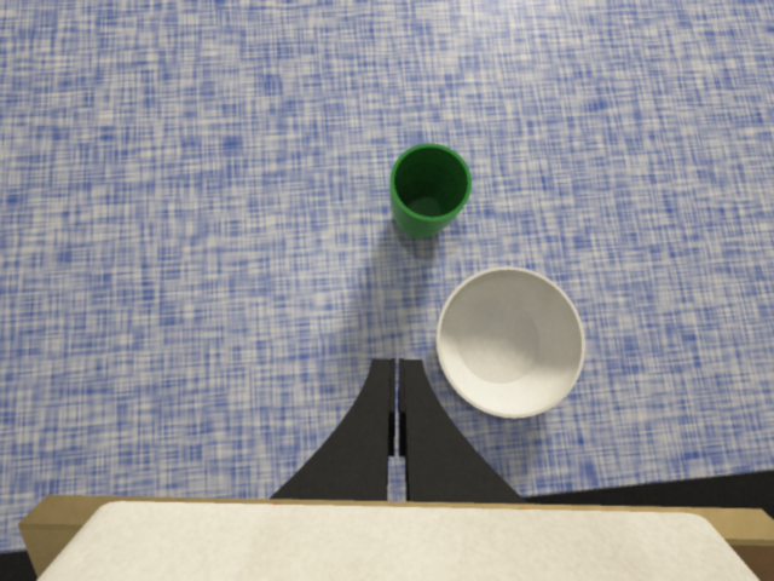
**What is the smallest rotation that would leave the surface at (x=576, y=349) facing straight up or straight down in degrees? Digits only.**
79

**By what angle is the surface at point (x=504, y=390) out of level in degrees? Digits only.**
35

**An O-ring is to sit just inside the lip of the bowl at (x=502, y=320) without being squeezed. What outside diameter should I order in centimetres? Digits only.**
9.8

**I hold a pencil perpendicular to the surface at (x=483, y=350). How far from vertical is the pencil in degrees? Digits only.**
0

